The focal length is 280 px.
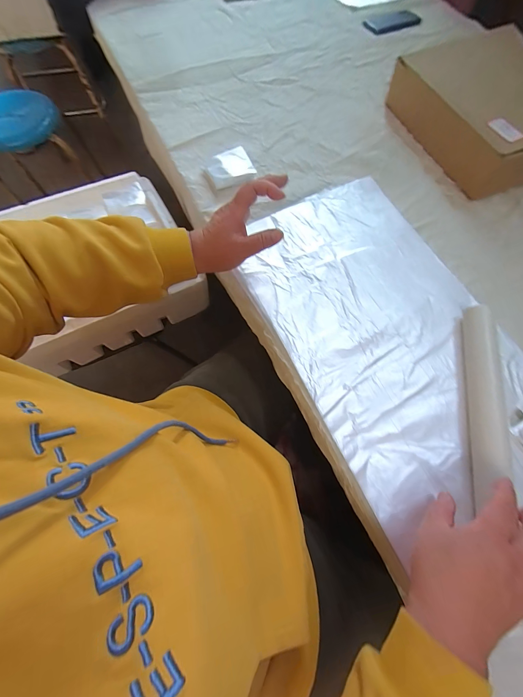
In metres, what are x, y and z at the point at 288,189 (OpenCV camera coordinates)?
(0.052, -0.288, 0.503)

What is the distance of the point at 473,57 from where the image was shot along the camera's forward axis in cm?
50.0

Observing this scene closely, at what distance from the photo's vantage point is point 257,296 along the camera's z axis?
0.43 metres

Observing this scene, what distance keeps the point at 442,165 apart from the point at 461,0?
2.857 ft

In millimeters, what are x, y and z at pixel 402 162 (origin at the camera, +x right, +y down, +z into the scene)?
(272, -358, 521)

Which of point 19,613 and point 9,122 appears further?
point 9,122

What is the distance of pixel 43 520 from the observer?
0.528ft

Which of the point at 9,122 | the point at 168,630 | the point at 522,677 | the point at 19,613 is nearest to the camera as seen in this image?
the point at 19,613

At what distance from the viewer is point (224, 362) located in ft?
1.70

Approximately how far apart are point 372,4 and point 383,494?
1138mm

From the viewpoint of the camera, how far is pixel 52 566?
0.15m

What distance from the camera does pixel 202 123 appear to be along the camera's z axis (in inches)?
23.28

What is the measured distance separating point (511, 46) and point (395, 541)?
833 millimetres

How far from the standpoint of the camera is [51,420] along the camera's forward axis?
7.60 inches

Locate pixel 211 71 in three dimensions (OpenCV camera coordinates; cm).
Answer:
(-10.7, -61.6, 62.8)

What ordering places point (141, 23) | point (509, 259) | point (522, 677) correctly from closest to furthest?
point (522, 677) < point (509, 259) < point (141, 23)

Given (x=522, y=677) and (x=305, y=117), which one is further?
(x=305, y=117)

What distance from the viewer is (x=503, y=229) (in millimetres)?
460

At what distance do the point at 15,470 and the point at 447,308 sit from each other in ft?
1.67

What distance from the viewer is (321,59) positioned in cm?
64.6

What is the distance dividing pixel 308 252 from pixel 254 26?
0.73 metres

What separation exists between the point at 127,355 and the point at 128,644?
3.324 ft

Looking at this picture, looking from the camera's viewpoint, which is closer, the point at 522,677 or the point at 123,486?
the point at 123,486
